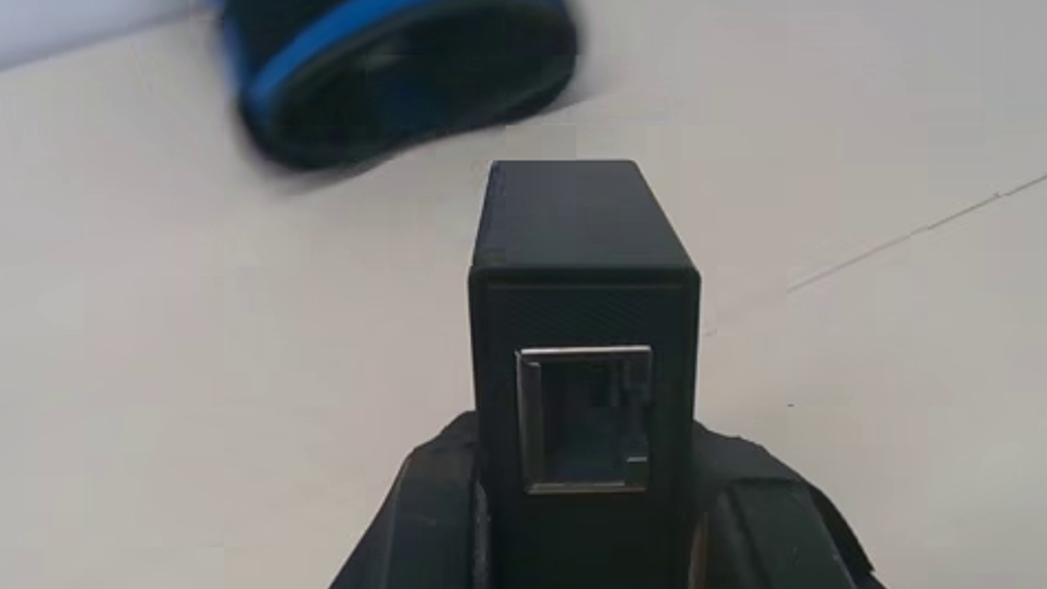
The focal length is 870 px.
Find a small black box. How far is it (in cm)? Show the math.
Position in the image: (586, 284)
Opposite edges: (482, 463), (687, 463)
Span in the image = 687 − 482 = 205 px
Actual span ≈ 1.8 cm
Depth = focal length × actual span ÷ span in the image = 870 × 1.8 ÷ 205 = 7.6 cm
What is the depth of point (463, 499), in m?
0.074
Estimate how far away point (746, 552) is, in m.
0.066
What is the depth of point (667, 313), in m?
0.072
